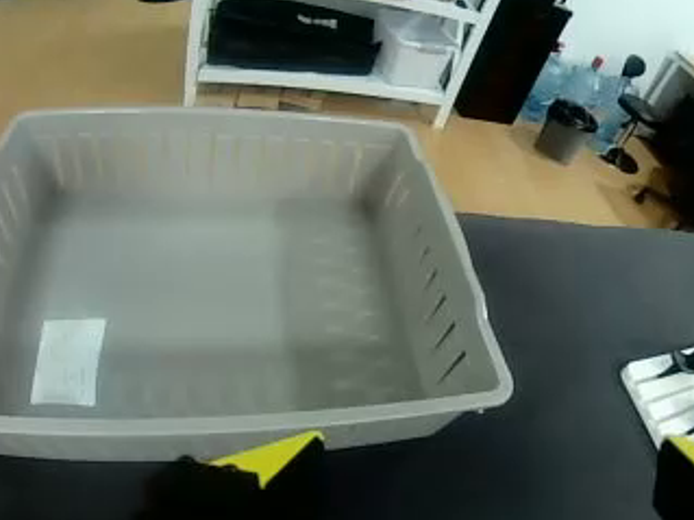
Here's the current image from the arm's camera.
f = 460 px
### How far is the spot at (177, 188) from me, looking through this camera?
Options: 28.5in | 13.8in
13.8in

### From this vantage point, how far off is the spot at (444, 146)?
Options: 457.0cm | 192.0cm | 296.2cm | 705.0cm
192.0cm

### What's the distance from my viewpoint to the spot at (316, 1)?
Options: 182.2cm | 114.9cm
182.2cm

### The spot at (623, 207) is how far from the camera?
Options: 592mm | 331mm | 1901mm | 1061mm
1901mm

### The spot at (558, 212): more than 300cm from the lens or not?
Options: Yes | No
No

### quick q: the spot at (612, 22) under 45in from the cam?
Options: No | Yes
No

